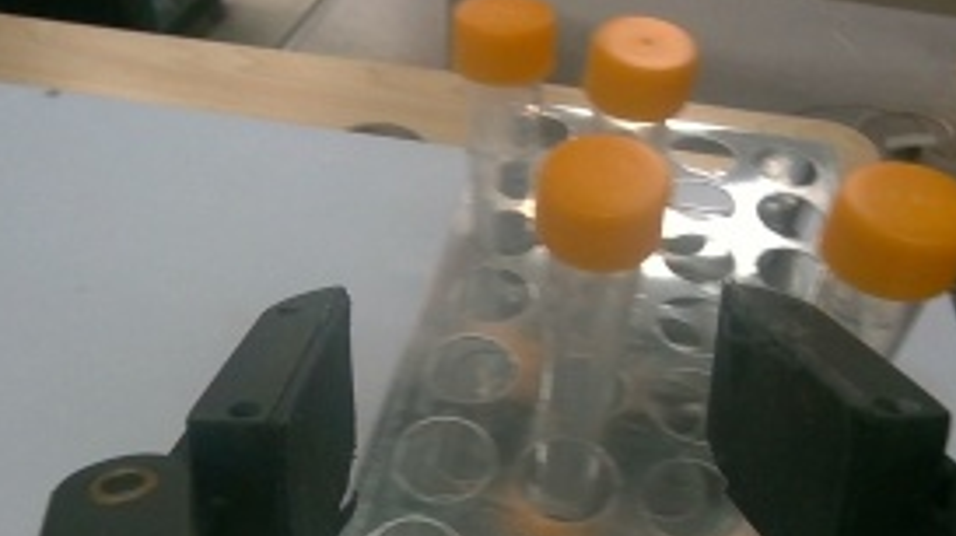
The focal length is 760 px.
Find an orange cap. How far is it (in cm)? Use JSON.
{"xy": [905, 222], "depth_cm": 10.7}
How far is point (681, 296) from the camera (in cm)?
17.8
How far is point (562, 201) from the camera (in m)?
0.11
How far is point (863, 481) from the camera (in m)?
0.07
